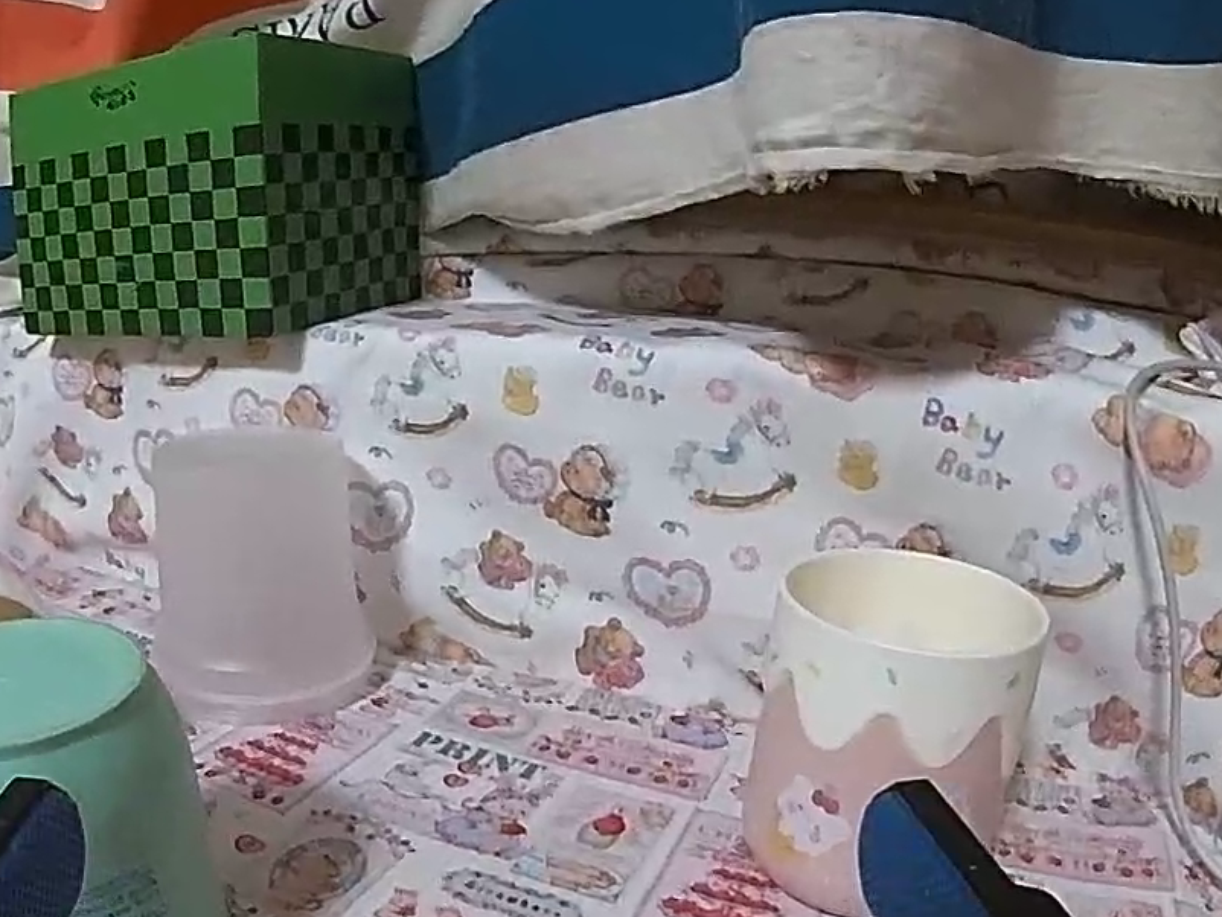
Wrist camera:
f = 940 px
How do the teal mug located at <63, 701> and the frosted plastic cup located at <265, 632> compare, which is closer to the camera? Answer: the teal mug
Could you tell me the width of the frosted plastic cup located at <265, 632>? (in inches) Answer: 3.2 inches
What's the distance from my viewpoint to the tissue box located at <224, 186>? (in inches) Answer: 14.8 inches
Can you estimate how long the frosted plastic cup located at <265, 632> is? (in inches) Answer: 4.8 inches
